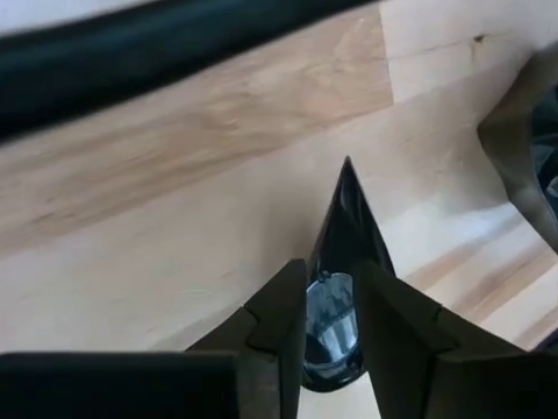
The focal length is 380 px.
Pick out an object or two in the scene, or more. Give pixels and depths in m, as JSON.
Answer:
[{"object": "pointed black plate", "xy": [343, 251], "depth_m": 0.125}]

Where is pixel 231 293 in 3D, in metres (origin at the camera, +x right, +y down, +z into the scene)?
(-0.016, 0.028, 0.127)

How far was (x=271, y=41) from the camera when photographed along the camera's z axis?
0.371ft

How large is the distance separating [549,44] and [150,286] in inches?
7.80

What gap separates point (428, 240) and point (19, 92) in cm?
15.2

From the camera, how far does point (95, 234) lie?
104 mm

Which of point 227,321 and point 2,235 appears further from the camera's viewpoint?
point 2,235

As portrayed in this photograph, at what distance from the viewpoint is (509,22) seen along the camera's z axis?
0.15 meters

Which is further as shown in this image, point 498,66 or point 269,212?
point 498,66

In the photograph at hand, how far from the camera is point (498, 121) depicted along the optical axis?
0.15 m

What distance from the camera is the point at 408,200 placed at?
0.500 ft

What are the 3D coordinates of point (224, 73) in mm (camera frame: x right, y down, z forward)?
(-15, -39, 109)

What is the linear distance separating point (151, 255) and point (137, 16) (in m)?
0.06

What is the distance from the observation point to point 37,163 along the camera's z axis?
0.311 ft

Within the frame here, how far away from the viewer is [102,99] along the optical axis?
9.8cm

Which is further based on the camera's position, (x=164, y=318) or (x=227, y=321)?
(x=164, y=318)

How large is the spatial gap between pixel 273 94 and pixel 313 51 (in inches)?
0.76

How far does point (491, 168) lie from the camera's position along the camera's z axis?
0.563 ft
